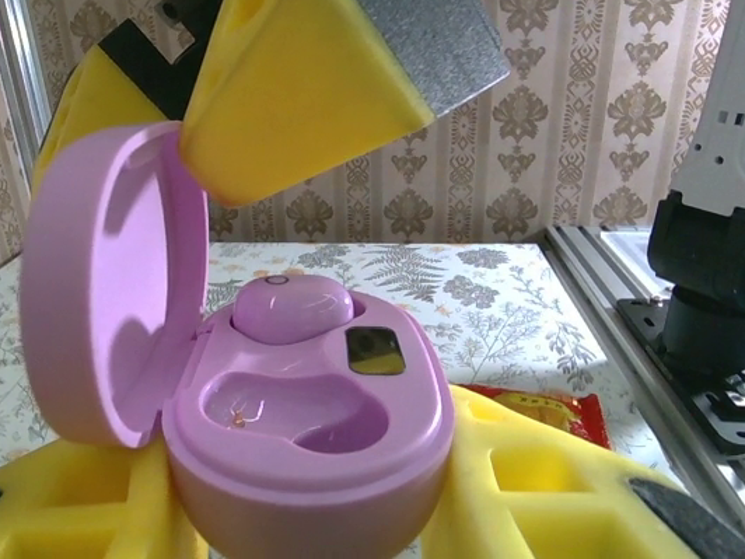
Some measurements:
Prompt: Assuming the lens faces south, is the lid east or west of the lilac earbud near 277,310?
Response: East.

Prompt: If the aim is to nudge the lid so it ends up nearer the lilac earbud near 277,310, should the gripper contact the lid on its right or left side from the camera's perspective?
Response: Left.

